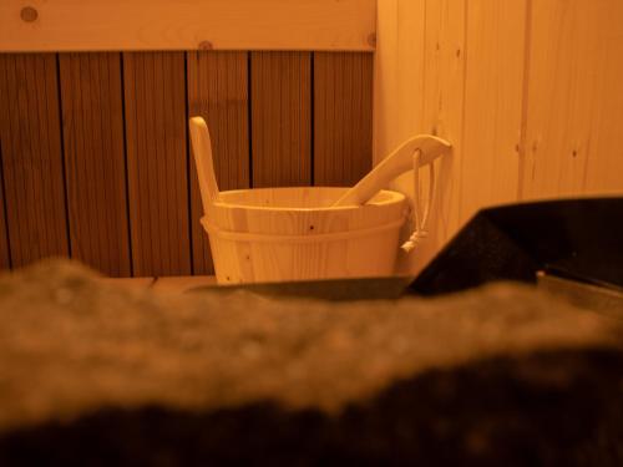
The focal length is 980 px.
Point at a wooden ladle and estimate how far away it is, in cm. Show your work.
Pixel: (395, 167)
Edge pixels: (334, 206), (440, 138)
Span in pixels = sqrt((440 - 334)^2 + (206 - 138)^2) = 126 px
Physical span ≈ 16.3 cm
Depth = focal length * physical span / span in pixels = 980 * 16.3 / 126 = 126.8 cm
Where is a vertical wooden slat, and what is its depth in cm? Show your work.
Pixel: (156, 162)
Edge pixels: (153, 52), (161, 274)
Span in pixels = sqrt((161 - 153)^2 + (274 - 52)^2) = 222 px
Physical span ≈ 35.0 cm
Depth = focal length * physical span / span in pixels = 980 * 35.0 / 222 = 154.5 cm
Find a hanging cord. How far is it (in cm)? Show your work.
Pixel: (418, 204)
Edge pixels: (409, 252), (419, 150)
Span in pixels = sqrt((419 - 409)^2 + (252 - 150)^2) = 102 px
Physical span ≈ 13.2 cm
Depth = focal length * physical span / span in pixels = 980 * 13.2 / 102 = 126.8 cm
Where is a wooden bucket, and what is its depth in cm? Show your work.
Pixel: (302, 234)
Edge pixels: (209, 237), (399, 232)
Span in pixels = sqrt((399 - 209)^2 + (237 - 232)^2) = 190 px
Physical span ≈ 23.9 cm
Depth = focal length * physical span / span in pixels = 980 * 23.9 / 190 = 123.3 cm
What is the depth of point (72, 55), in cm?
151.0
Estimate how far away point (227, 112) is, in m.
1.549
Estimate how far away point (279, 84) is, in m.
1.549
